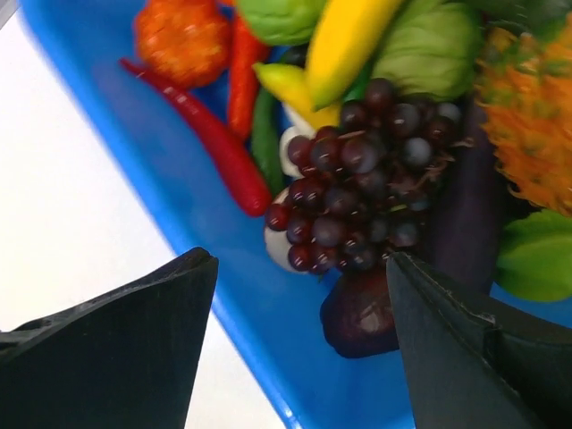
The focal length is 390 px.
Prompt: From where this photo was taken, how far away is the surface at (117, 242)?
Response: I'd say 40.3 centimetres.

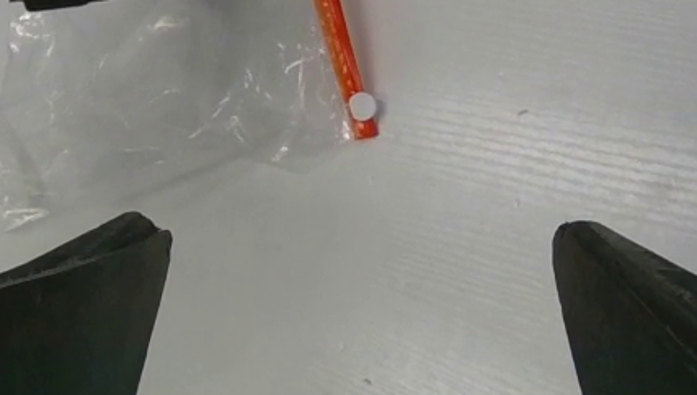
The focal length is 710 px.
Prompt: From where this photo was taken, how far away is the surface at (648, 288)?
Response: I'd say 10.1 centimetres.

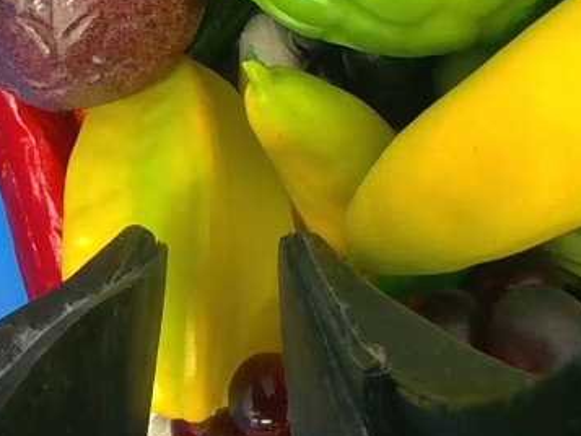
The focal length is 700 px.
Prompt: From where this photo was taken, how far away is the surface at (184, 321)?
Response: I'd say 16.3 centimetres.

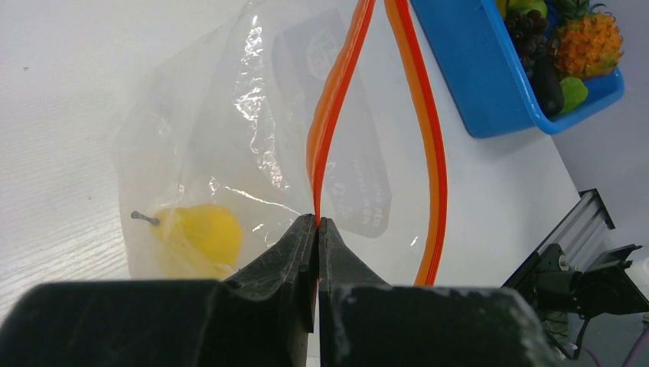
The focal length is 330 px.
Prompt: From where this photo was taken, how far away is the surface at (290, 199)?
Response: I'd say 36.6 centimetres.

